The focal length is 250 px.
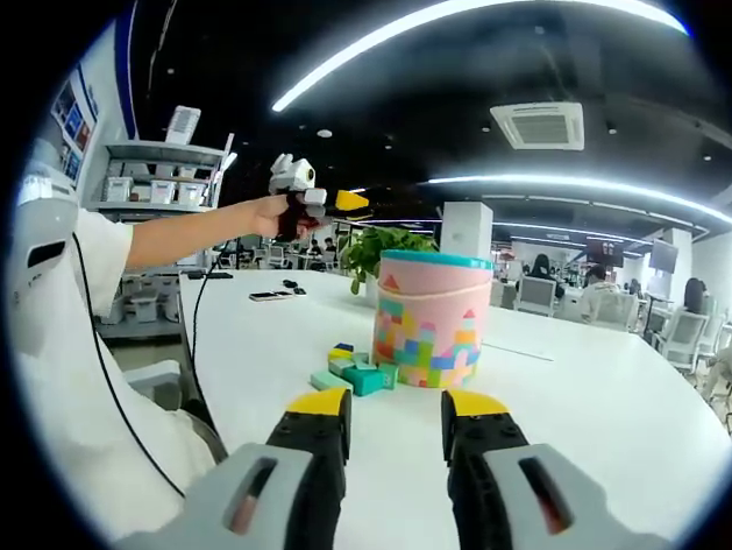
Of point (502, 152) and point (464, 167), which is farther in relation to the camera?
point (464, 167)

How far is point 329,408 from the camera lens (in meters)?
0.091

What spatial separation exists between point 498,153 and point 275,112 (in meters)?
3.150

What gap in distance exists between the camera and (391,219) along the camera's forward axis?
554.2 cm

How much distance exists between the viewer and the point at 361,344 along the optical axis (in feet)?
1.686

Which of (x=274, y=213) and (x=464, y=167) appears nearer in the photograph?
(x=274, y=213)

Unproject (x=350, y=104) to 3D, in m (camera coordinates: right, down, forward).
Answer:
(-0.226, -2.037, 2.406)

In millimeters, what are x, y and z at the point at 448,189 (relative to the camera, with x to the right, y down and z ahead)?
(1743, -1852, 4808)

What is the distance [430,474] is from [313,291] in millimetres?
982

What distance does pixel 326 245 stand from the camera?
624.7cm

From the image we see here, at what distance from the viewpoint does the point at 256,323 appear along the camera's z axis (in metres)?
0.566

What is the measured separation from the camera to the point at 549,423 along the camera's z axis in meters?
0.208

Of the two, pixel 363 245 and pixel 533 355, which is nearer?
pixel 533 355

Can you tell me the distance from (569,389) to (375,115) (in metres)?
3.215

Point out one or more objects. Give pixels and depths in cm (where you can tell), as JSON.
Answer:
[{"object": "white table", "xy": [577, 416]}, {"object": "dark phone", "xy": [272, 296], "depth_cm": 86.2}, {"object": "pink tub", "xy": [432, 321], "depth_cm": 32.9}]

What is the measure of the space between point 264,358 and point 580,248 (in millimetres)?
6664

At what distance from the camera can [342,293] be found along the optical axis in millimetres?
1130

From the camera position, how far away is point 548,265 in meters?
2.287
